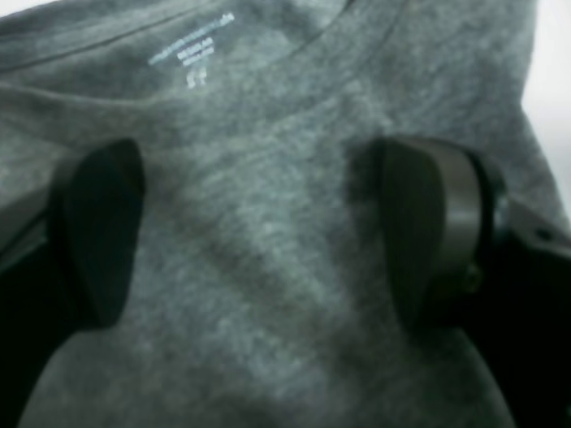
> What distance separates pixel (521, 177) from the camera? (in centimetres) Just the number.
11.1
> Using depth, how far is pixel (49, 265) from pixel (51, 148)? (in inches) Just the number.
2.3
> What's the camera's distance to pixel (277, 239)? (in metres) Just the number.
0.108
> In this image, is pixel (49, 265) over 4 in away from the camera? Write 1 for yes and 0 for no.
0
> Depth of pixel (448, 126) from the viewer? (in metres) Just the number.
0.115
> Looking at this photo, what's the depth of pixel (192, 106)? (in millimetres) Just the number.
117
